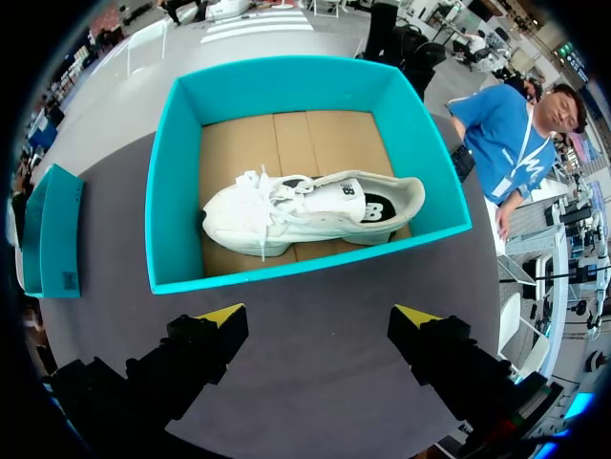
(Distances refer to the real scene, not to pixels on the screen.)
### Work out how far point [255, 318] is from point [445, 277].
approx. 0.361 m

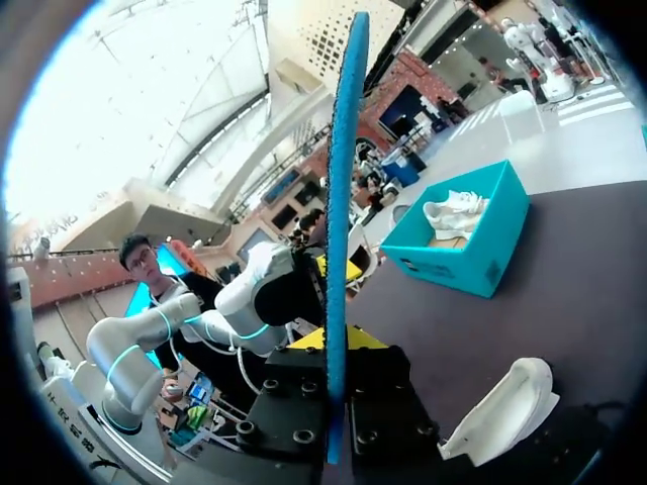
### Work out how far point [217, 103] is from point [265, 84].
approx. 2.188 m

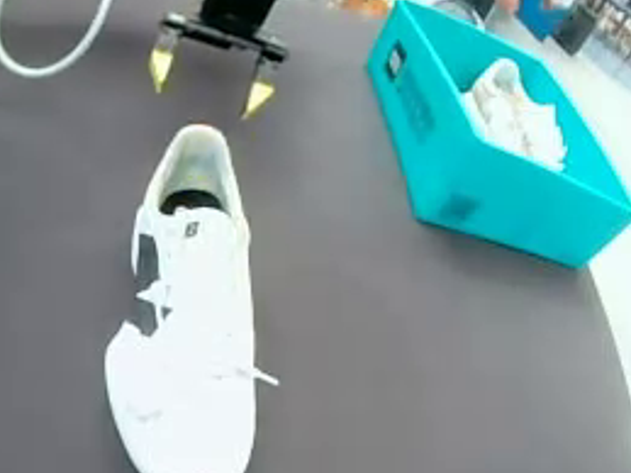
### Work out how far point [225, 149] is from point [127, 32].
approx. 0.420 m

